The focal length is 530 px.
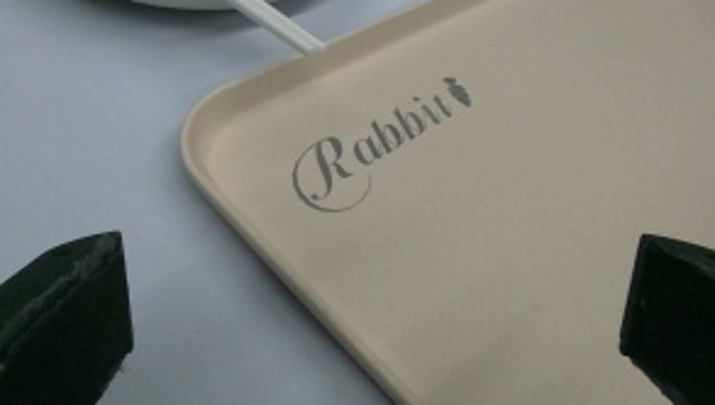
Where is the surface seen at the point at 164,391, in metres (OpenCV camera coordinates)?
(-0.054, 0.053, 0.144)

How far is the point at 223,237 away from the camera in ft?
0.58

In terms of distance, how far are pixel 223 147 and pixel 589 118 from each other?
16.5cm

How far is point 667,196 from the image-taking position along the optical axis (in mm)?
223

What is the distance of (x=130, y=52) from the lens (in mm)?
233

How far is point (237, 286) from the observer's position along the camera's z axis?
16.7 centimetres

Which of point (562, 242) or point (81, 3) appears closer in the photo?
point (562, 242)

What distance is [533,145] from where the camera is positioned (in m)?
0.23

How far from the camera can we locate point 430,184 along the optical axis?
208 millimetres

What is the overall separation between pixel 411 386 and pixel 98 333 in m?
0.10

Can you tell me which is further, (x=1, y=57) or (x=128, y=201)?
(x=1, y=57)

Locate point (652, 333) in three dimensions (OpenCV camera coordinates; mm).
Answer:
(48, 21, 87)

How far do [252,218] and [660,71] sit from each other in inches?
8.99

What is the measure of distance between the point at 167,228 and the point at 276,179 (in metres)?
0.04

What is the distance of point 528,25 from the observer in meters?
0.29

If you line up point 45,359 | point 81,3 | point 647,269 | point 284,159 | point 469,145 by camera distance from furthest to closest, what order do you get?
point 81,3 → point 469,145 → point 284,159 → point 647,269 → point 45,359

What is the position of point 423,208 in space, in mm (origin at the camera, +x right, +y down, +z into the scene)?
(24, 2, 199)

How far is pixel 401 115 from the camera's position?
0.23 metres

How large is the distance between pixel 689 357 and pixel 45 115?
219 millimetres

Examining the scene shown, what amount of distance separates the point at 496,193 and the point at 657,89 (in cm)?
12.6

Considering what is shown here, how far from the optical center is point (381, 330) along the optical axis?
16.5 cm

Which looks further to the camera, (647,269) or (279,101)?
(279,101)

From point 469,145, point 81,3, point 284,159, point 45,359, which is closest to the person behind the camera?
point 45,359
